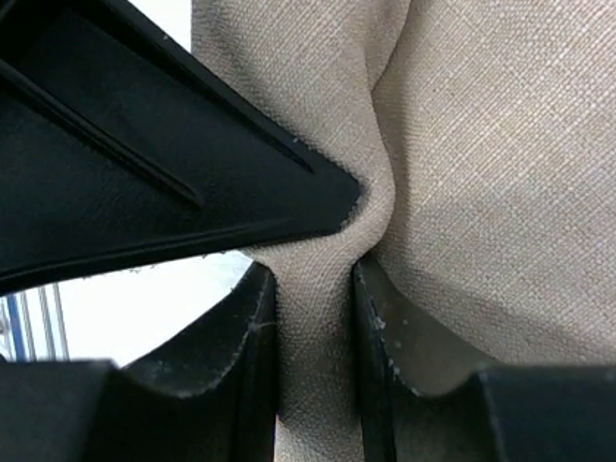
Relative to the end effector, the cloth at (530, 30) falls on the right.
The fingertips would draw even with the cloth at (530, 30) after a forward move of 1.5 centimetres.
